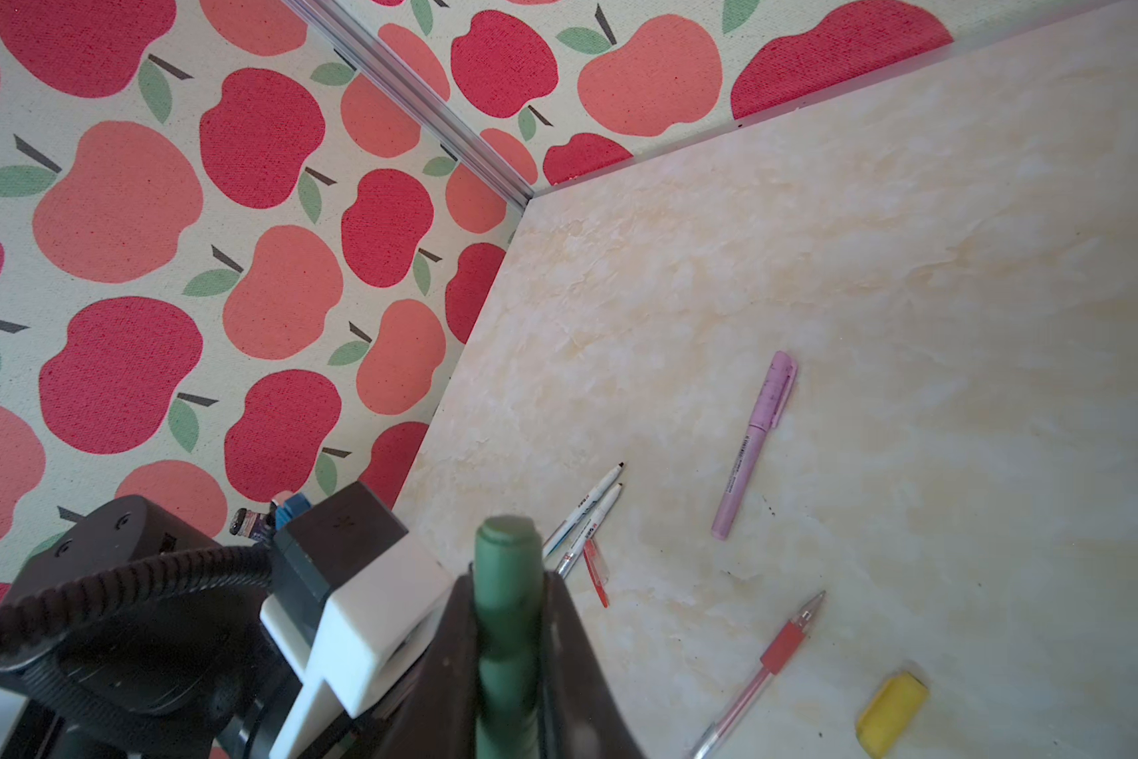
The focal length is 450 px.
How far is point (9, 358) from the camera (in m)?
0.493
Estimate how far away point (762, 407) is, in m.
0.329
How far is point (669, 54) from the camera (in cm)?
50.1
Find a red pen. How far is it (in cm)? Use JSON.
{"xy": [780, 652], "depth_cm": 26.4}
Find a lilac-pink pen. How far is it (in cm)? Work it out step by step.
Position in the image: (755, 439)
Opposite edges: (722, 539), (788, 355)
Span in pixels = sqrt((788 - 722)^2 + (539 - 355)^2) = 195 px
True span: about 13.5 cm
Depth = focal length * true span / span in pixels = 450 * 13.5 / 195 = 31.2 cm
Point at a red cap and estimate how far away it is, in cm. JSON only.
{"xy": [594, 573], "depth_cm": 38.4}
